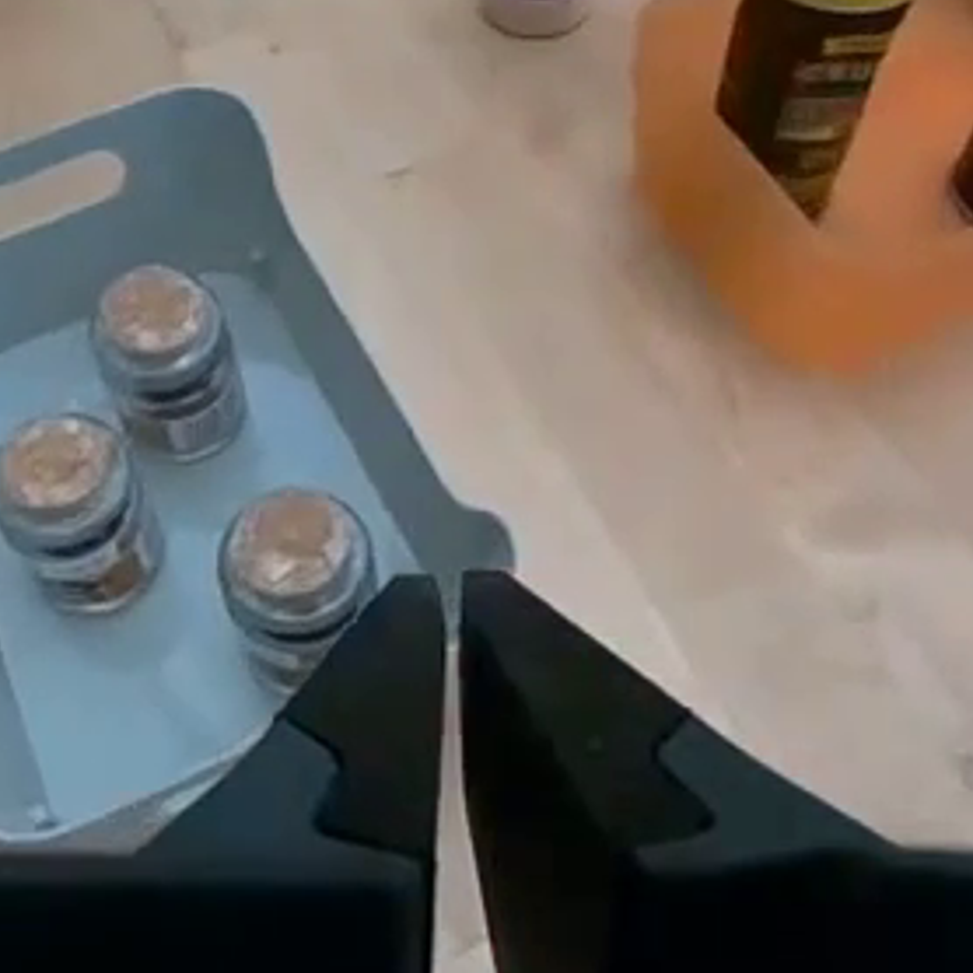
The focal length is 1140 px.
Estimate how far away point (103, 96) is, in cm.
45.7
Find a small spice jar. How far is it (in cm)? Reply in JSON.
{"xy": [68, 505], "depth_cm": 29.3}
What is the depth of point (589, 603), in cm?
33.3
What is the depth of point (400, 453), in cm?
31.6
